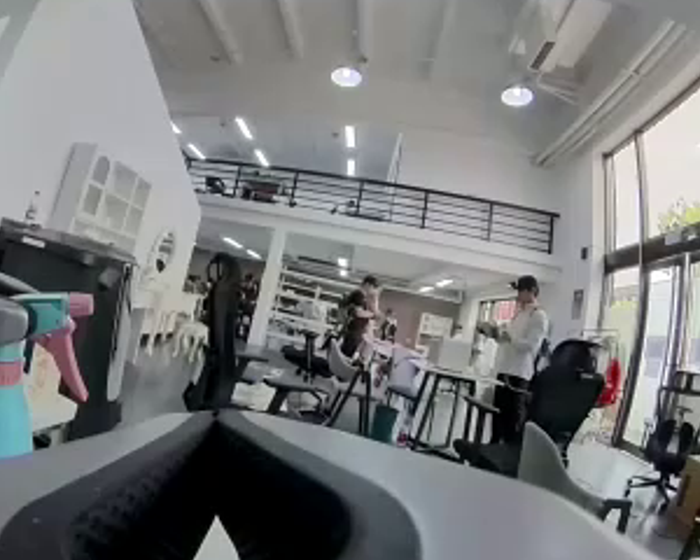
Query: Which would the camera see as farther away: the surface at (68, 166) or the surface at (425, 57)?
Result: The surface at (425, 57) is more distant.
Query: am i right that the surface at (250, 318) is further from camera than the surface at (96, 295)
Result: Yes
Query: is the surface at (136, 404) more distant from the lens than the surface at (488, 239)
Result: No
Query: what depth is the surface at (87, 225) at
Report lengths in m. A rough figure will do.
Result: Approximately 2.4 m.
Query: Report the point-to-point distance between the surface at (68, 166) and the surface at (87, 225). Report lengths in m. A rough figure will do.
Result: It comes to 0.6 m.
Query: What is the distance between the surface at (425, 57) and the surface at (488, 239), measured point to point, in m? A rough figure will do.
Result: About 3.6 m apart.
